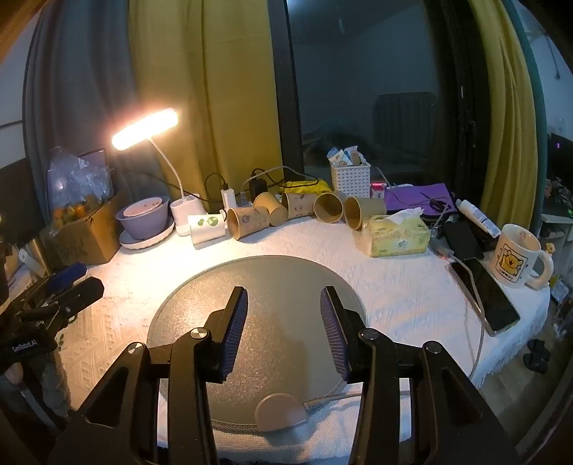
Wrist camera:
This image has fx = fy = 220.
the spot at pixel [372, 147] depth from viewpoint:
73 cm
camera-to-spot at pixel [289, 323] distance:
28 cm
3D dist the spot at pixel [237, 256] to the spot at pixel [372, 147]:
63 cm
